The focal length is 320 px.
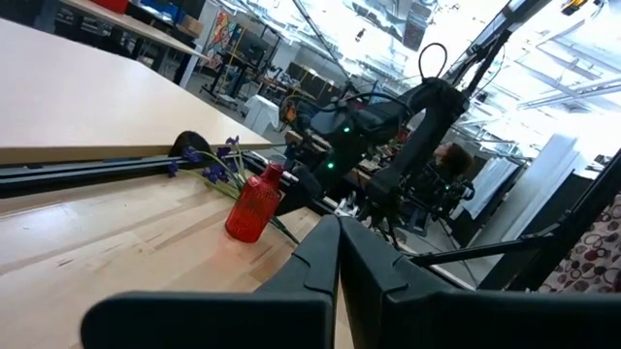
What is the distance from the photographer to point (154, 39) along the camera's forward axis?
2.822 m

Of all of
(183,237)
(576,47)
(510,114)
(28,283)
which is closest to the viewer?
(28,283)

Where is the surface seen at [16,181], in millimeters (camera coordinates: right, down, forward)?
(-316, 4, 332)

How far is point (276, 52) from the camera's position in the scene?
17.488ft

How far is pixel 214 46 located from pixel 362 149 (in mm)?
5298

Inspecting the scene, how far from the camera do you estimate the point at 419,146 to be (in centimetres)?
71.9

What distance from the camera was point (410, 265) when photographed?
0.232ft

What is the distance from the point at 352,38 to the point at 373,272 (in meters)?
5.714

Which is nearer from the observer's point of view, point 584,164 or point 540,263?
point 540,263

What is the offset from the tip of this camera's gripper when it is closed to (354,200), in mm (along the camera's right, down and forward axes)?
(110, 46, 797)

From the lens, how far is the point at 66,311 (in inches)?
9.96

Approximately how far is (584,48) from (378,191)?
14.992 ft

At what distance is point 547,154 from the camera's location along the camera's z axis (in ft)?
14.618

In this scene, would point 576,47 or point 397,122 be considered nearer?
point 397,122

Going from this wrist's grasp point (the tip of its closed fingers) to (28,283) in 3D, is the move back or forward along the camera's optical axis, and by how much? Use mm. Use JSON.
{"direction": "forward", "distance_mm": 148}

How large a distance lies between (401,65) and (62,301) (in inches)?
220.48

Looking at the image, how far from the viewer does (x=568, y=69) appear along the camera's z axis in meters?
4.403

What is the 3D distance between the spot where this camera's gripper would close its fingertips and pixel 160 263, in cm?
31.7

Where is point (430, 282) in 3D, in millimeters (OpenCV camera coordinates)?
(23, 21, 62)

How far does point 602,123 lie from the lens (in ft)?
13.755

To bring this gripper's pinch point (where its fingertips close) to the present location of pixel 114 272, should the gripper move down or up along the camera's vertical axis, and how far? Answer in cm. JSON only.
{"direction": "down", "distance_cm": 7.6}

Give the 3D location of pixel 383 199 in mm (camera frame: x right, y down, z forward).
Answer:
(164, 50, 728)

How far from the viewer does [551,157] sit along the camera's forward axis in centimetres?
438.0

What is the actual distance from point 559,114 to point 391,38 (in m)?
2.826

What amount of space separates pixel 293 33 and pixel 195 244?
549.5cm

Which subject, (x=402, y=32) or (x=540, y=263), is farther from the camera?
(x=402, y=32)

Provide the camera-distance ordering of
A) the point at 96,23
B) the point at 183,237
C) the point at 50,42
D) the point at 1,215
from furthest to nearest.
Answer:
the point at 96,23 → the point at 50,42 → the point at 183,237 → the point at 1,215
